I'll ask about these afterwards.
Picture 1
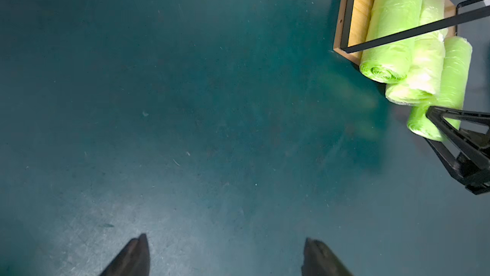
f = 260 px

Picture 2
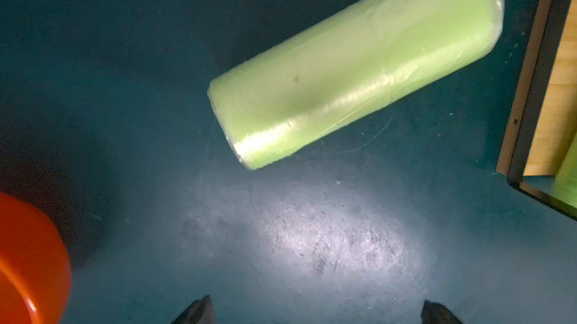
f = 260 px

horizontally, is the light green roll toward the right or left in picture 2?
right
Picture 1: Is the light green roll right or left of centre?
right
